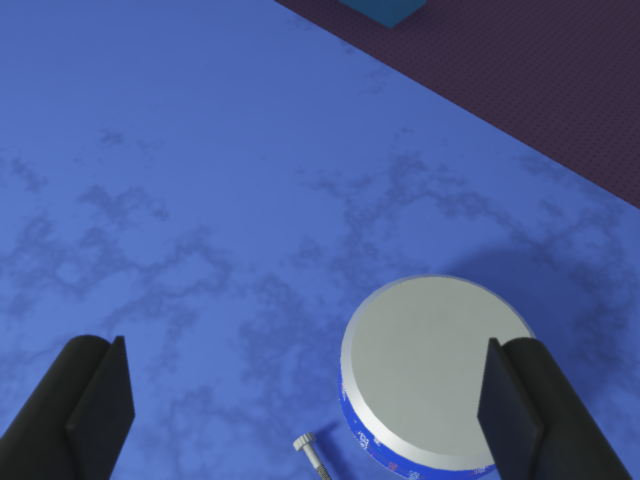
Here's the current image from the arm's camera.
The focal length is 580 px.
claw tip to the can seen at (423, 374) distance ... 12 centimetres
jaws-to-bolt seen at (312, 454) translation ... 0 centimetres right, 10 centimetres down, 8 centimetres forward
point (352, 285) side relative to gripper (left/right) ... Right
